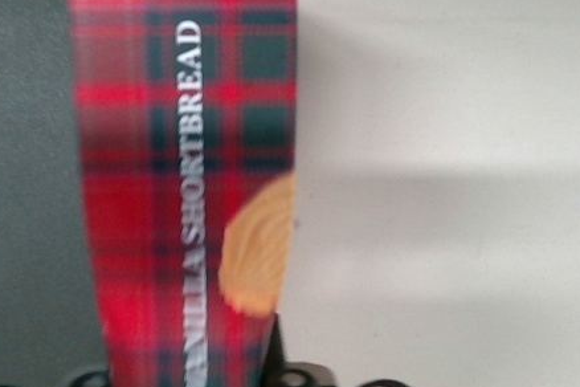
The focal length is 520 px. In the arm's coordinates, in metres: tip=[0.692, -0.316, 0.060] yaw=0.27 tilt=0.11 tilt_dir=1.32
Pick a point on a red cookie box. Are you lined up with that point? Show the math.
Red cookie box: at (186, 163)
Going straight down, the gripper lands at: (201, 334)
Error right in the image ≈ -0.001 m
Error up in the image ≈ 0.059 m
Image right, in the arm's axes = (cos(yaw), sin(yaw)) = (cos(0.27), sin(0.27)) = (0.964, 0.267)
Image up, in the arm's axes = (-sin(yaw), cos(yaw)) = (-0.267, 0.964)
Move = error right * image right + error up * image up = -0.001 * (0.964, 0.267) + 0.059 * (-0.267, 0.964) = (-0.017, 0.057) m
Goal = tip + move = (0.692, -0.316) + (-0.017, 0.057) = (0.675, -0.259) m
Length of the move = sqrt((-0.017)^2 + 0.057^2) = 0.059 m
Lined up (within 0.02 m)? 0.059 >= 0.02, so no
